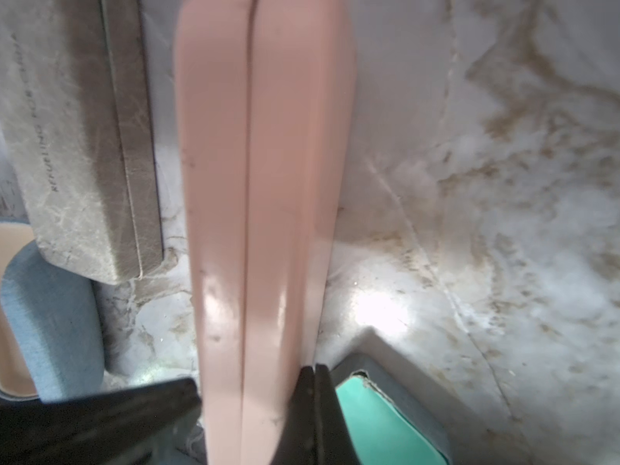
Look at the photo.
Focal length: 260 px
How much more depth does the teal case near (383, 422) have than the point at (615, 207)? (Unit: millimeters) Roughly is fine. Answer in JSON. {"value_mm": 51}
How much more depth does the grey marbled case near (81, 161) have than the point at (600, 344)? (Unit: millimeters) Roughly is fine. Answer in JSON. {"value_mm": 28}
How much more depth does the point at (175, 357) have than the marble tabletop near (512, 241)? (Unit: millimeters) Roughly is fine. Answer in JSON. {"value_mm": 110}
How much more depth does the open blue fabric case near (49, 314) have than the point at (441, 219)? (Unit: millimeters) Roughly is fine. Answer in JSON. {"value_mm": 62}
